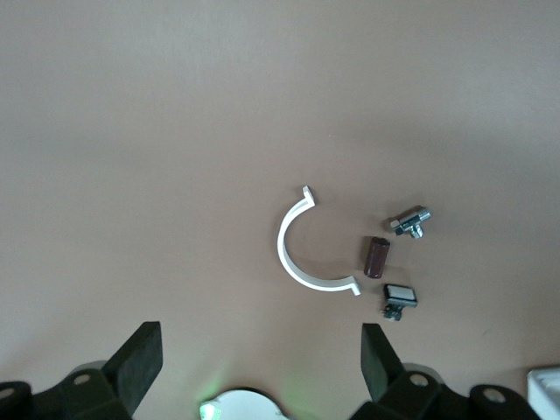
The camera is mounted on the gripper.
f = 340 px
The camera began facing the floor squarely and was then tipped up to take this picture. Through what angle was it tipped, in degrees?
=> 22 deg
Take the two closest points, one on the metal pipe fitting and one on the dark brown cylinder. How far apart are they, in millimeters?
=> 18 mm
